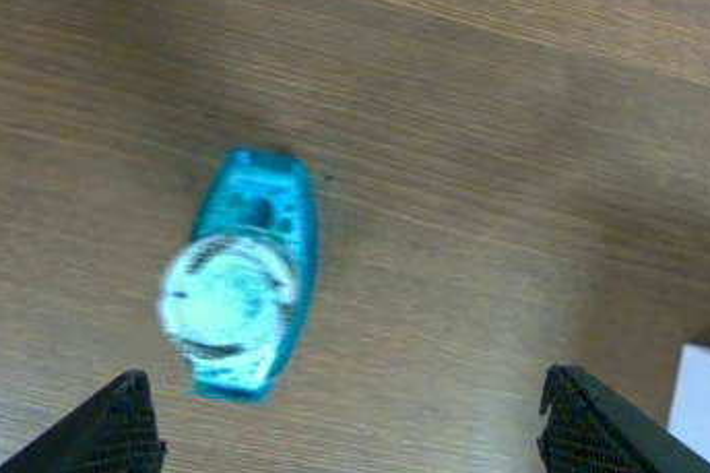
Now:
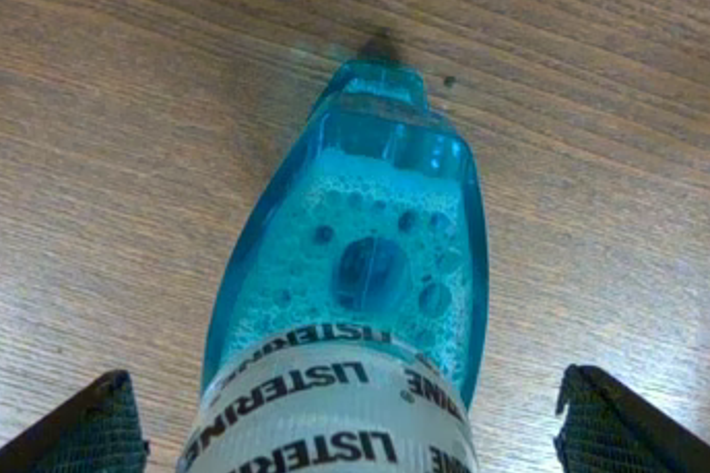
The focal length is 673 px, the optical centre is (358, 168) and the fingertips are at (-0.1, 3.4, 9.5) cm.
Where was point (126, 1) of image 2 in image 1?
[119, 137]
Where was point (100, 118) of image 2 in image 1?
[99, 215]
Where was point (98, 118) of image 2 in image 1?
[98, 215]
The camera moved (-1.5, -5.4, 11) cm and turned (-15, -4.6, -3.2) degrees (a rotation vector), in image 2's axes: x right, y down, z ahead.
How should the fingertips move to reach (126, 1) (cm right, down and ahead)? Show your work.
In image 1: (119, 137)
Lens distortion: small
Without the rotation = (119, 137) rotated by (15, 4.6, 3.2) degrees = (175, -55)
Disparity in y = -55 - 1 = -56 px
Pixels from centre = -55 - 168 = -223 px
Depth = (focal length · move down - pixels from centre · move ahead) / disparity = (673 · (-5.4) - (-223) · 11) / (-56) = (-3634.2 - (-2453)) / (-56) = -1181.2 / (-56) = 21.1 cm
Right of the camera = (x - centre x) · depth / focal length = (126 - 358) · 21.1 / 673 = -7.3 cm
Down from the camera = (y - centre y) · depth / focal length = (1 - 168) · 21.1 / 673 = -5.2 cm
Offset = (right, down, depth) - fingertips = (-7.3, -5.2, 21.1) - (-0.1, 3.4, 9.5) = (-7.2, -8.6, 11.6) cm
Would closing now pinch that exact spot? no
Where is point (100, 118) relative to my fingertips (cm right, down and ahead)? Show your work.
In image 1: (99, 215)
Lens distortion: small
Without the rotation = (99, 215) rotated by (15, 4.6, 3.2) degrees = (158, 25)
Disparity in y = 25 - 118 = -93 px
Pixels from centre = 25 - 168 = -143 px
Depth = (focal length · move down - pixels from centre · move ahead) / disparity = (673 · (-5.4) - (-143) · 11) / (-93) = (-3634.2 - (-1573)) / (-93) = -2061.2 / (-93) = 22.2 cm
Right of the camera = (x - centre x) · depth / focal length = (100 - 358) · 22.2 / 673 = -8.5 cm
Down from the camera = (y - centre y) · depth / focal length = (118 - 168) · 22.2 / 673 = -1.6 cm
Offset = (right, down, depth) - fingertips = (-8.5, -1.6, 22.2) - (-0.1, 3.4, 9.5) = (-8.4, -5.0, 12.7) cm
Would closing now pinch that exact spot? no
